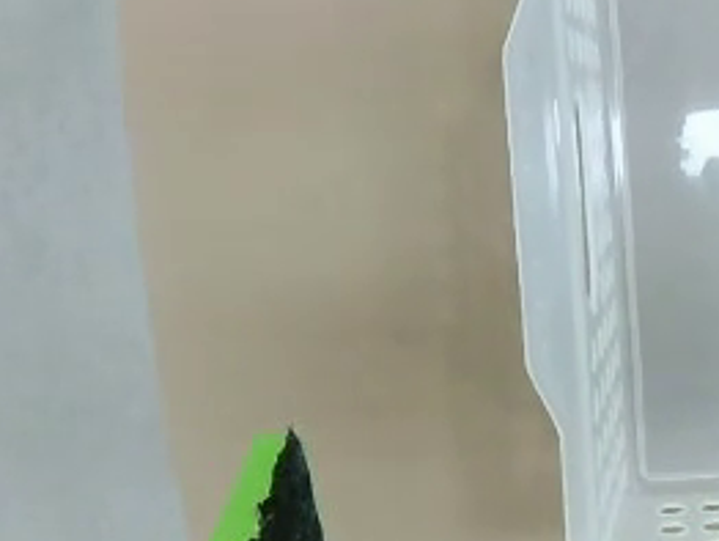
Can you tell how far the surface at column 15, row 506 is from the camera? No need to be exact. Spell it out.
One hundred forty-three centimetres.
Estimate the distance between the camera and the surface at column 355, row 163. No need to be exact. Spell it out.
Twenty-nine centimetres.
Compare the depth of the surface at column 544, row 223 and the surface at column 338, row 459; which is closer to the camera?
The surface at column 544, row 223.
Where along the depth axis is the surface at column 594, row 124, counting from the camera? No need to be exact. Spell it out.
Twenty-six centimetres.
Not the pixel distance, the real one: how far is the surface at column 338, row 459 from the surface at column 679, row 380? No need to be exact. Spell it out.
Eleven centimetres.
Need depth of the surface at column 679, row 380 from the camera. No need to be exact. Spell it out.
Twenty-eight centimetres.
